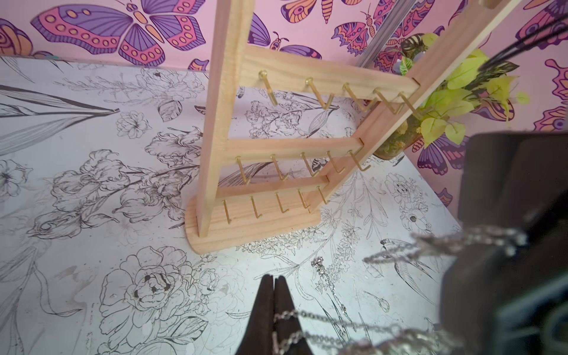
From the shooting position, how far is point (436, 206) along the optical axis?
57.2 centimetres

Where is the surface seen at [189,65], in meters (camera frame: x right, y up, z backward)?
(-0.221, 0.266, -0.521)

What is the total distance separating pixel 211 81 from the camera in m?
0.143

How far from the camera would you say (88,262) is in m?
0.253

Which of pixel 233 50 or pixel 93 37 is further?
pixel 93 37

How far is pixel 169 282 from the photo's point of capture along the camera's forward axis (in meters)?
0.272

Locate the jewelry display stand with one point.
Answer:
(225, 122)

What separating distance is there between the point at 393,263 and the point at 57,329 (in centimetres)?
52.3

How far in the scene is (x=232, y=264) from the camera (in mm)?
311

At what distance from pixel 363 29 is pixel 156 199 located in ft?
2.496

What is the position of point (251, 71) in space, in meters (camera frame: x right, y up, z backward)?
(-0.016, 0.064, -0.132)

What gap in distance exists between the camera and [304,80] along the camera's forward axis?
0.502 feet

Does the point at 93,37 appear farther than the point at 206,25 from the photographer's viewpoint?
No

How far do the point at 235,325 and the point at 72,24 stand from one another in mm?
564

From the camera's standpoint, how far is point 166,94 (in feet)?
1.442

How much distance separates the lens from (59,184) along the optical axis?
285 mm

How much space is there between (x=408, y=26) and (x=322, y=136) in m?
0.459

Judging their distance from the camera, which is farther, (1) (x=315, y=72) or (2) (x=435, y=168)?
(2) (x=435, y=168)
